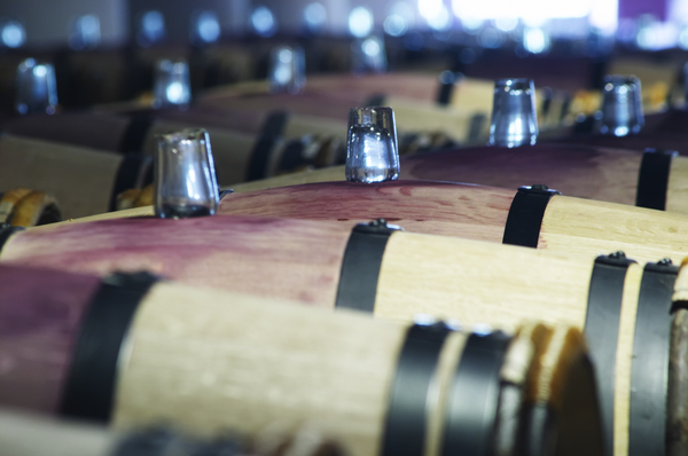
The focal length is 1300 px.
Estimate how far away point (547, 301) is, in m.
1.186
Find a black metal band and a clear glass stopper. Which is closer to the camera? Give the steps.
Black metal band: at (102, 346), depth ≈ 103.9 cm
Clear glass stopper: at (185, 175), depth ≈ 126.4 cm
Comparison: 103.9 < 126.4
Answer: black metal band
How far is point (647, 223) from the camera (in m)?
1.371
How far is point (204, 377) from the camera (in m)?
1.021
